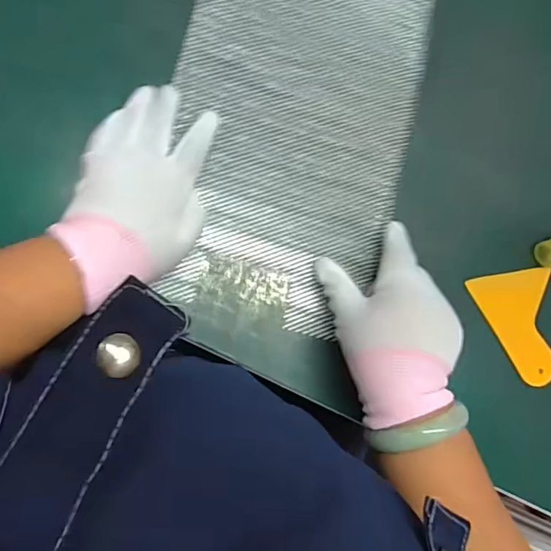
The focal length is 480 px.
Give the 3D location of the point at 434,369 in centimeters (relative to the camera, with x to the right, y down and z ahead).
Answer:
(11.0, 6.5, 35.4)

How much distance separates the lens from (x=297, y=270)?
0.401 metres

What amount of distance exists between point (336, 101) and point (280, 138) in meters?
0.060

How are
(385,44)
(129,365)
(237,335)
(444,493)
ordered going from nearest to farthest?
(129,365), (444,493), (237,335), (385,44)

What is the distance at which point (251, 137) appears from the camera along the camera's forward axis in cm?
39.3

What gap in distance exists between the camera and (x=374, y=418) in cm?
34.7

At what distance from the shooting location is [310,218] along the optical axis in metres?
0.402

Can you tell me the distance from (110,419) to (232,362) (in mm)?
227

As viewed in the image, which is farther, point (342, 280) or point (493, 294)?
point (493, 294)

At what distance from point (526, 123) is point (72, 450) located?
1.553ft

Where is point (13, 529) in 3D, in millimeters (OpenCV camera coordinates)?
(-74, 72, 135)

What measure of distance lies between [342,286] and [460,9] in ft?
1.113

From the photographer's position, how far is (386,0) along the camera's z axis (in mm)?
429

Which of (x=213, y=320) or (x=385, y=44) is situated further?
(x=385, y=44)

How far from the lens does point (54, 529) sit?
0.139 meters

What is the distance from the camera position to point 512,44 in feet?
1.538

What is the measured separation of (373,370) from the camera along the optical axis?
355 millimetres

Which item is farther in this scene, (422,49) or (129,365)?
(422,49)

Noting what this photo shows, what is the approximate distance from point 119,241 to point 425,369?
228mm

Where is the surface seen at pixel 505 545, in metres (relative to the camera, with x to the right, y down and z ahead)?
(0.143, 0.169, 0.329)

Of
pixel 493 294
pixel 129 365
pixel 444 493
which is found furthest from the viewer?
pixel 493 294

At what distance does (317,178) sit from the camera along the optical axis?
40.5 cm

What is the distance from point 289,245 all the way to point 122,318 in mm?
253
